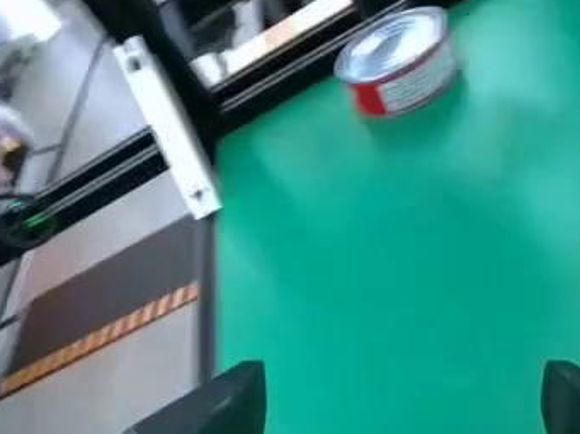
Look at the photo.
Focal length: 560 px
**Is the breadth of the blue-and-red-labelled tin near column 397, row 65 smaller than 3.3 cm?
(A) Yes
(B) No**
B

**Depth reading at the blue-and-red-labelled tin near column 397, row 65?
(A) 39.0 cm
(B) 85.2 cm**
A

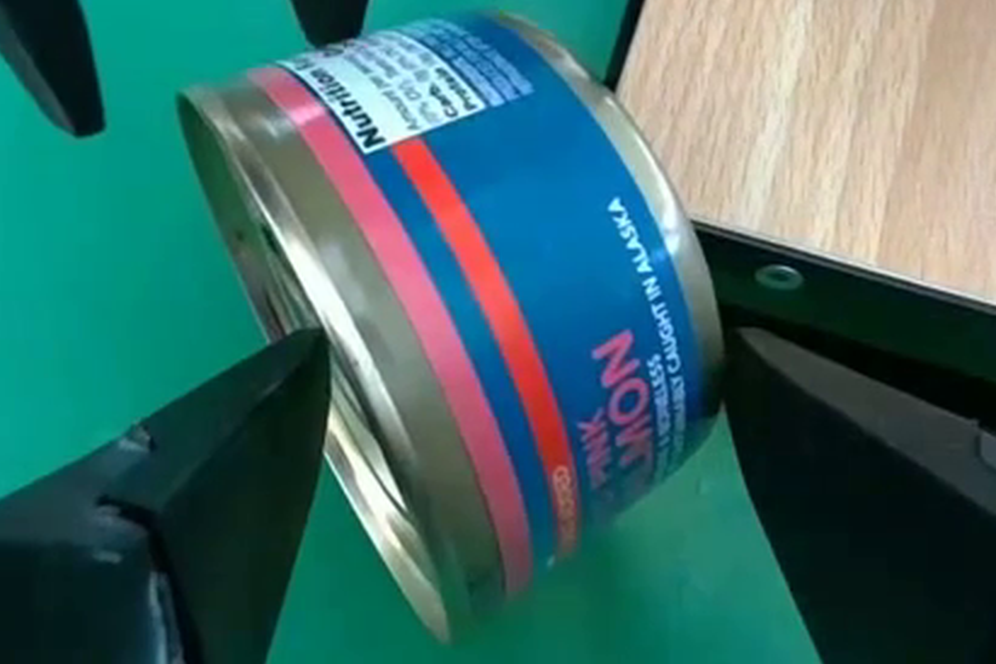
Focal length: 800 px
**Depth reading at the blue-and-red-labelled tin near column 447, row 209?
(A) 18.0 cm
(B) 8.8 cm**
B

